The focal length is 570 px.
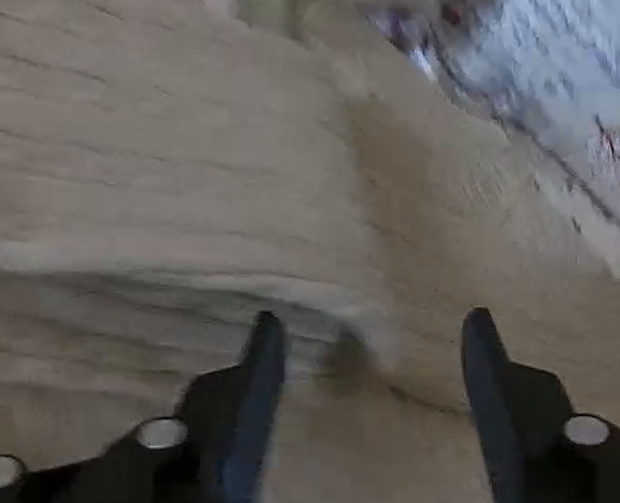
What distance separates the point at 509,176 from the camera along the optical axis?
0.34 metres

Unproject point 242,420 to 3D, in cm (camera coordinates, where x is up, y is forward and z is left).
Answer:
(-2.7, 8.8, 1.1)

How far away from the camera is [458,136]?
308 mm

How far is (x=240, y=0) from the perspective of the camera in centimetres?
21.8

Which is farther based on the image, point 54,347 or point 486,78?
point 486,78

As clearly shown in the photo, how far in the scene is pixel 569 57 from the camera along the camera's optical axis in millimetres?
337

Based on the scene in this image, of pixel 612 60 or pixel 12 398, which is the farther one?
pixel 612 60

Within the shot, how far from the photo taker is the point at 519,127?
408mm

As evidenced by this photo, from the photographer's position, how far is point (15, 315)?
0.389 ft

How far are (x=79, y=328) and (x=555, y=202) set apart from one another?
36.8 cm

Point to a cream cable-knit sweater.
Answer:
[32, 142]

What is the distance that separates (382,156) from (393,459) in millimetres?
131

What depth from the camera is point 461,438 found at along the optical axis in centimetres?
20.9

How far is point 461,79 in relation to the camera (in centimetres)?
35.4

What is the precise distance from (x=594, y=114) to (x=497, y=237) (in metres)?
0.17

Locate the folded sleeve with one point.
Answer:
(344, 325)

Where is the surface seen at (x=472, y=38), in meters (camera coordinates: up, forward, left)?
(0.137, 0.332, -0.103)
